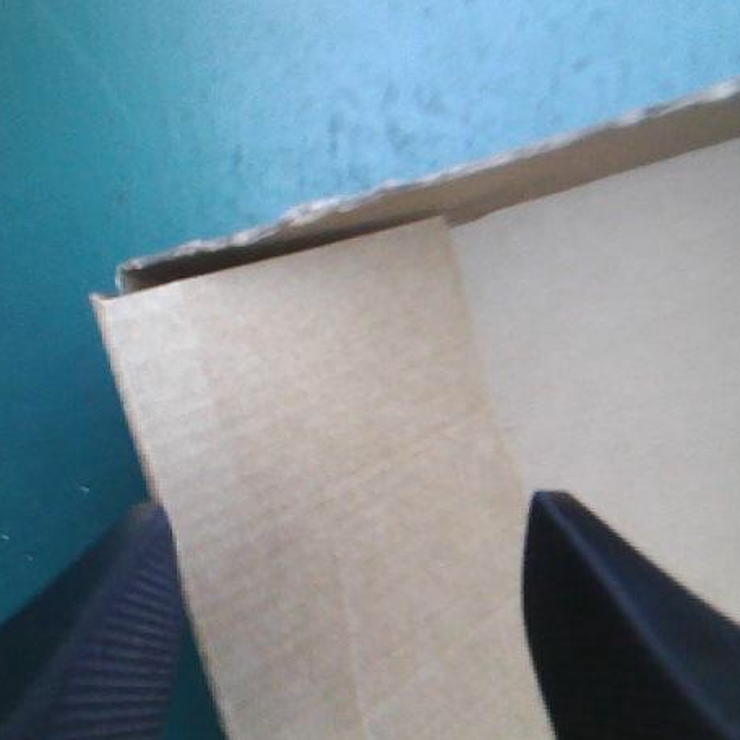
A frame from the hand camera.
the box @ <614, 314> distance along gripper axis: 0.153 m.
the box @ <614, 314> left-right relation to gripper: Right.
